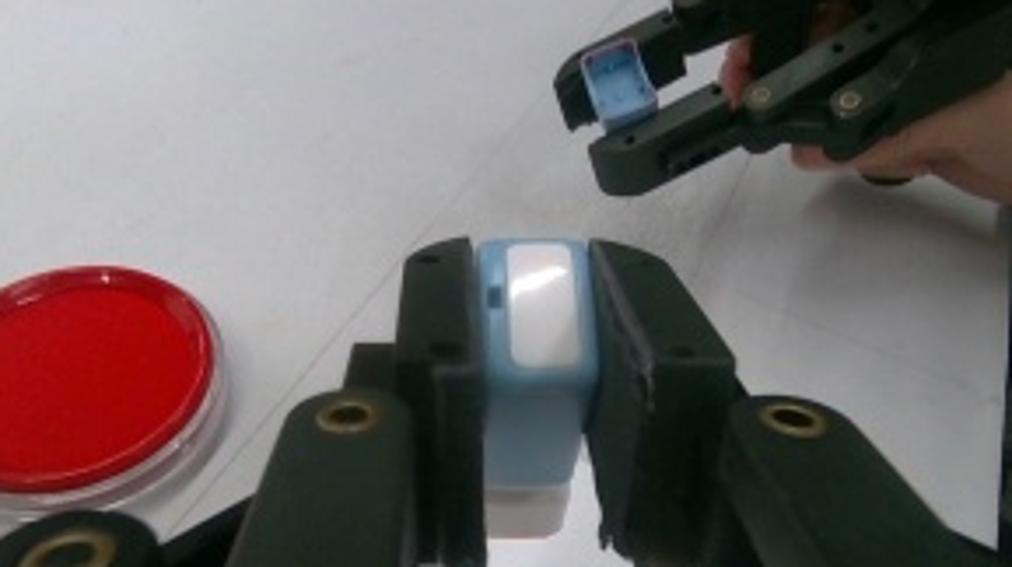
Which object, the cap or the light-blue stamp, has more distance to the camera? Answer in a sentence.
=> That's the cap.
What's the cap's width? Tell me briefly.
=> Somewhere near 17 mm.
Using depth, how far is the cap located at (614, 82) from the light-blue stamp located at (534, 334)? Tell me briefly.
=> Straight line: 147 mm.
